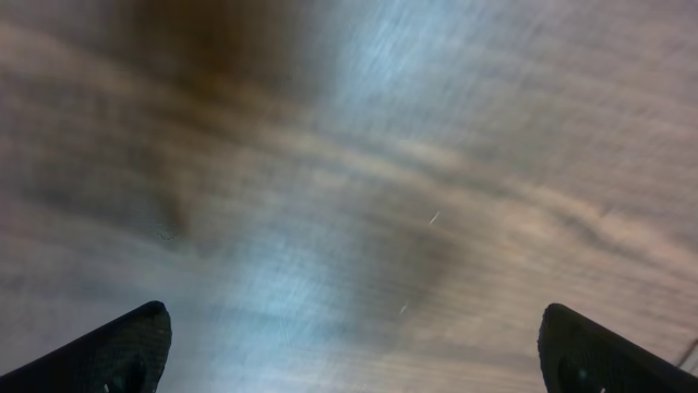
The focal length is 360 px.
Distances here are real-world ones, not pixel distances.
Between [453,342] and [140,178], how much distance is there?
0.430ft

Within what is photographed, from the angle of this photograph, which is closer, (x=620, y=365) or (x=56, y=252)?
(x=620, y=365)

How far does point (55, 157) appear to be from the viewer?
0.096 meters

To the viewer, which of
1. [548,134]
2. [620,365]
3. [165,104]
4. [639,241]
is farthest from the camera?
[639,241]

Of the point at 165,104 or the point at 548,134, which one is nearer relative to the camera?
the point at 165,104

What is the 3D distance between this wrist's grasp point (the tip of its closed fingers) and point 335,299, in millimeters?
34

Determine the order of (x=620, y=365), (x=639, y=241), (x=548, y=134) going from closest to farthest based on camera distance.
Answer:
(x=620, y=365) < (x=548, y=134) < (x=639, y=241)

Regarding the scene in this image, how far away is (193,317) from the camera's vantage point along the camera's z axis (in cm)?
12.2

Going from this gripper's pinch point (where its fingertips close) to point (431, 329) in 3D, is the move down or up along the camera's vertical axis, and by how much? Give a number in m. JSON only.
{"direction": "down", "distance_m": 0.019}

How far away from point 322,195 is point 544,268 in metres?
0.095

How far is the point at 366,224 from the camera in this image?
120 mm

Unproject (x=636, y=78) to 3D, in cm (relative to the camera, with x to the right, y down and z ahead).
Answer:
(9.4, -3.9, 11.6)

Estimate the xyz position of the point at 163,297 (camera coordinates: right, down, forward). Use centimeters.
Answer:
(-6.3, 3.3, 11.7)

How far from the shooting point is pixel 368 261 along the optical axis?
0.125 meters

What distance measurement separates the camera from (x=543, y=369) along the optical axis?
0.284ft

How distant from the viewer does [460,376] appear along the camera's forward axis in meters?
0.156

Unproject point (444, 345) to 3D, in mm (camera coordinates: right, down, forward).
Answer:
(39, 62, 147)

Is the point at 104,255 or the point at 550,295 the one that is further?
the point at 550,295

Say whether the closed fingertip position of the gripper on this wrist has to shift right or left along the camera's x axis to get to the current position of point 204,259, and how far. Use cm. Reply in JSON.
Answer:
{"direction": "left", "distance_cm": 4.6}

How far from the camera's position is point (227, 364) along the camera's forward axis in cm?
13.2

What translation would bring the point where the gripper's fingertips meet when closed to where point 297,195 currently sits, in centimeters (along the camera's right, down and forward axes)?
(-1.6, -3.4, 1.6)

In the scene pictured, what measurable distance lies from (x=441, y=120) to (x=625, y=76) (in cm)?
6.4

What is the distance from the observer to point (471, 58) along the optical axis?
104 mm

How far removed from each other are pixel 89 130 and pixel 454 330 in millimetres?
143

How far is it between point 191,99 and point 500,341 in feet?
0.493

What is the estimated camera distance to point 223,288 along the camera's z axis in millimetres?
120

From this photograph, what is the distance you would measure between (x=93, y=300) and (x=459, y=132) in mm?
130
